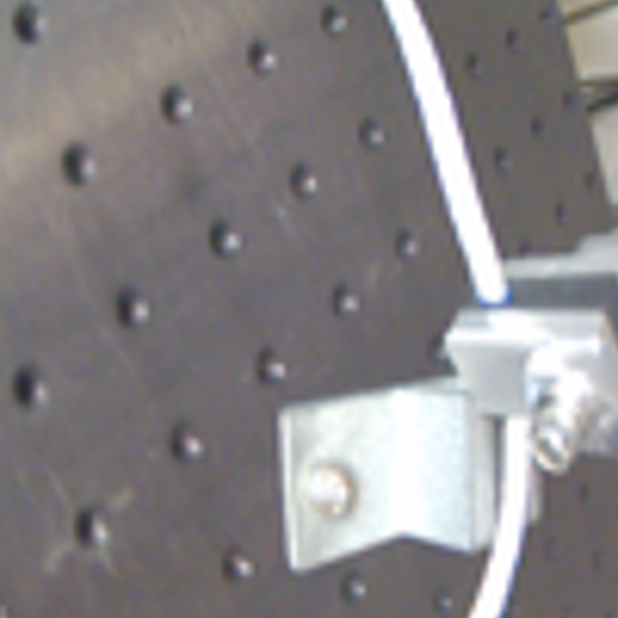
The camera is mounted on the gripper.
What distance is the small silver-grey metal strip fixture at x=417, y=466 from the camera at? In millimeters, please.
About 160 millimeters.
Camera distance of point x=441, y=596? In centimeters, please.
About 18.1 centimeters.
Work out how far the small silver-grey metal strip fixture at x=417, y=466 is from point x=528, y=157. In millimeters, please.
About 93 millimeters.
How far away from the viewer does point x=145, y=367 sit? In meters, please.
About 0.131 meters.
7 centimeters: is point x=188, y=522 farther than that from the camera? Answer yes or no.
Yes.
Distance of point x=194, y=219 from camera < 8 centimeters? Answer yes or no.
No.
